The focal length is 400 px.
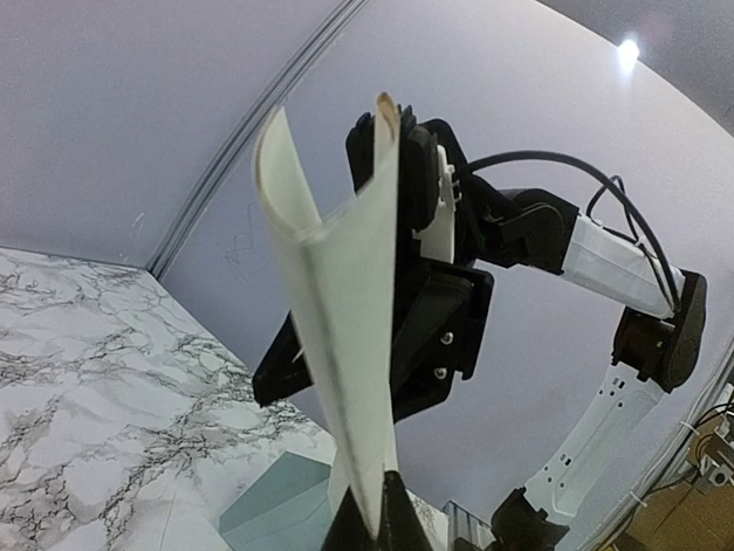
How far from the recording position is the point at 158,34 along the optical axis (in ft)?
1.464

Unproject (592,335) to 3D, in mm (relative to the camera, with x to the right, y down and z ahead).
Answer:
(379, 99, 586)

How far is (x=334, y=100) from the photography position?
725 millimetres

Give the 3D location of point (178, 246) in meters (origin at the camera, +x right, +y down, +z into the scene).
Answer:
(-0.387, -0.061, 0.751)

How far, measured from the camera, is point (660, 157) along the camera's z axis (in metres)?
0.581

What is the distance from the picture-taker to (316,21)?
2.333ft

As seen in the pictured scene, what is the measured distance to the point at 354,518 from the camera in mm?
69

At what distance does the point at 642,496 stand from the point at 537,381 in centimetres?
31.7

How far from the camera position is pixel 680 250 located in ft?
1.836

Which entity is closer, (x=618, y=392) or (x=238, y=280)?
(x=618, y=392)

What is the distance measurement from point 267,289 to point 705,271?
0.820m

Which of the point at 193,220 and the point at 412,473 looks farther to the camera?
the point at 193,220

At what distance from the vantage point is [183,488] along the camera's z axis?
296mm

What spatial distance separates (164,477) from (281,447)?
19.7 centimetres

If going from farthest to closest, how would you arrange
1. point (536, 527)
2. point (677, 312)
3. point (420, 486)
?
point (420, 486), point (536, 527), point (677, 312)

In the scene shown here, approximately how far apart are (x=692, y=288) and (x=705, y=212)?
1.359 feet

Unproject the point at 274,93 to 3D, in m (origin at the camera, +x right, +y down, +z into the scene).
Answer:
(-0.189, -0.371, 0.734)

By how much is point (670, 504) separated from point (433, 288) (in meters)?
2.373

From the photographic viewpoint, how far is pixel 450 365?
0.189 meters

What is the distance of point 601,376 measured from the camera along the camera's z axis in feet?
1.885

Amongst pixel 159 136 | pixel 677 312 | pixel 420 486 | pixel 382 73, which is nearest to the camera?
pixel 677 312

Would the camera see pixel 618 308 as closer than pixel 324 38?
Yes

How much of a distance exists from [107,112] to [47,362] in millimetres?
363
